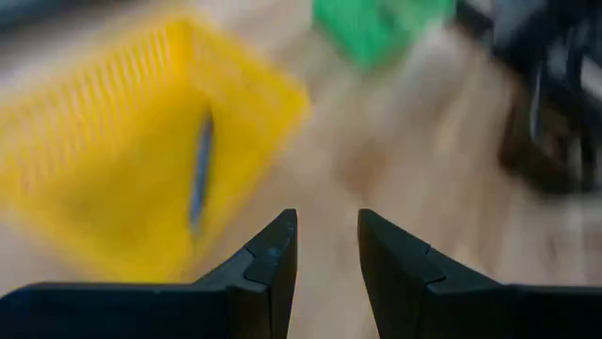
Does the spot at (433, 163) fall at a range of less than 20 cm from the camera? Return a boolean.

False

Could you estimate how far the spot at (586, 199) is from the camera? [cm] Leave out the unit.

36.2

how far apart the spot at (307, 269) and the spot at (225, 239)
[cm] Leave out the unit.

5.9

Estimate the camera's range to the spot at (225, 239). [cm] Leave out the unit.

20.1

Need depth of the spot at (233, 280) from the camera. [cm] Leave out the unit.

5.9

